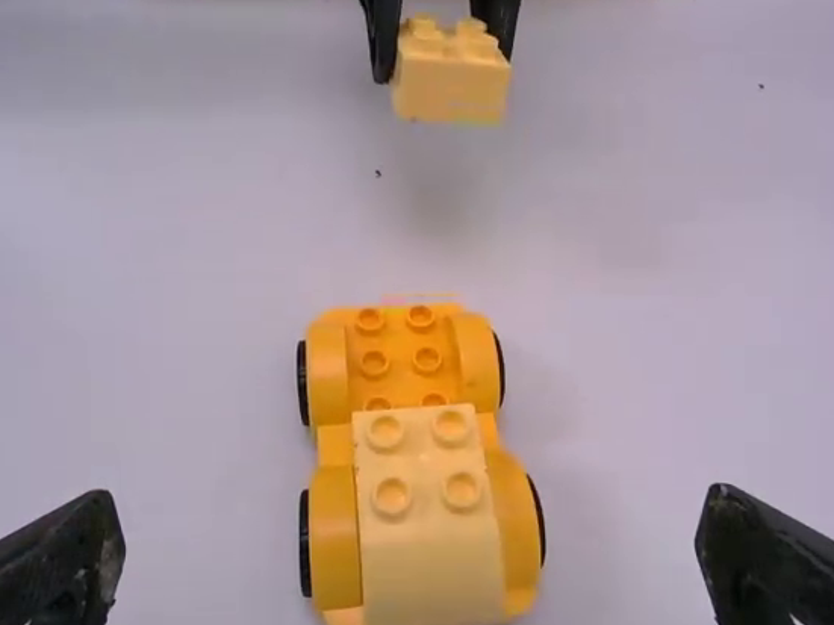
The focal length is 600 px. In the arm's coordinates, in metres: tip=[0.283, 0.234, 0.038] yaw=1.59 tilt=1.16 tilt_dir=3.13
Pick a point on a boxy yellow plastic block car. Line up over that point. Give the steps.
Boxy yellow plastic block car: pixel (421, 516)
Spot straight below the gripper: (399, 590)
Offset right in the image ≈ 0.004 m
Offset up in the image ≈ 0.015 m
Image right, in the arm's axes = (cos(yaw), sin(yaw)) = (cos(1.59), sin(1.59)) = (-0.019, 1.000)
Image up, in the arm's axes = (-sin(yaw), cos(yaw)) = (-1.000, -0.019)
Move = offset right × image right + offset up × image up = 0.004 × (-0.019, 1.000) + 0.015 × (-1.000, -0.019) = (-0.015, 0.004) m
Target = tip + move = (0.283, 0.234) + (-0.015, 0.004) = (0.268, 0.238) m
Length of the move = √((-0.015)² + 0.004²) = 0.016 m
Lined up already (within 0.02 m)? 0.016 < 0.02, so yes
